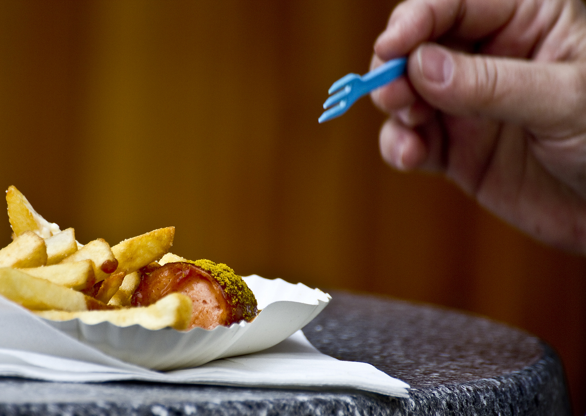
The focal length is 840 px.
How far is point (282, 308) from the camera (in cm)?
27.9
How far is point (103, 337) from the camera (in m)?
0.261
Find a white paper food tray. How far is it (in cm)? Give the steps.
Location: (208, 343)
Opposite edges: (47, 321), (326, 305)
Size in pixels = sqrt((326 - 47)^2 + (321 - 305)^2) = 279 px
Actual size: about 9.0 cm
Distance = focal length * actual size / size in pixels = 840 * 9.0 / 279 = 27.1 cm
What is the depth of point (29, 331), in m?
0.262
